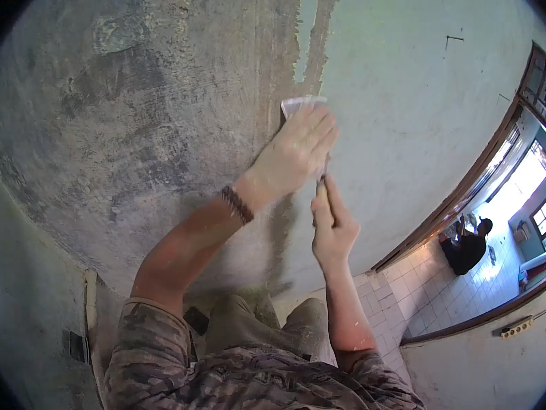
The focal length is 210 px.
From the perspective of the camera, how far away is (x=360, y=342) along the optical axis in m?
0.288

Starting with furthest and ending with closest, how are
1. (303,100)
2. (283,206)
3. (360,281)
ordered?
(360,281)
(283,206)
(303,100)

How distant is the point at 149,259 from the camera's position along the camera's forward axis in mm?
245

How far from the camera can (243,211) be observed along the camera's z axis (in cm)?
27.5

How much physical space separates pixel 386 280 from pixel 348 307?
5.822ft

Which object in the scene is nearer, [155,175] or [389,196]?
[155,175]

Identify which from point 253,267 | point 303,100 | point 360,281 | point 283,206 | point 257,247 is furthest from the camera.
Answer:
point 360,281

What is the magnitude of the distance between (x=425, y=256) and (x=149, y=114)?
2635 mm

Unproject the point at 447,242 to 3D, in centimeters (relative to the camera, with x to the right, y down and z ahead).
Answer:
(224.6, 47.6, 197.8)

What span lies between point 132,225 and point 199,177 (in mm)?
186

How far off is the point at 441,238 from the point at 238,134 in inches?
111.89

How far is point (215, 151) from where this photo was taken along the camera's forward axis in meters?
0.297

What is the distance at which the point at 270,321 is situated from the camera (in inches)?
30.69

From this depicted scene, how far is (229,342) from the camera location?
20.12 inches

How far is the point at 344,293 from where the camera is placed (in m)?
0.294

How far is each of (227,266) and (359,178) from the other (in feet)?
1.564

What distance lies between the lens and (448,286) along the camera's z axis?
5.448 feet

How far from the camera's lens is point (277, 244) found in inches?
24.00

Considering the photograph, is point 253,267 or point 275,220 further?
point 253,267

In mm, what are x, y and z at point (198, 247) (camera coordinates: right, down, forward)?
(-98, 55, 257)

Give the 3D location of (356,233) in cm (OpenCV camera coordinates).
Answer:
(11.6, 4.0, 27.5)

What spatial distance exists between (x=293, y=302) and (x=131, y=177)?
150.2 cm
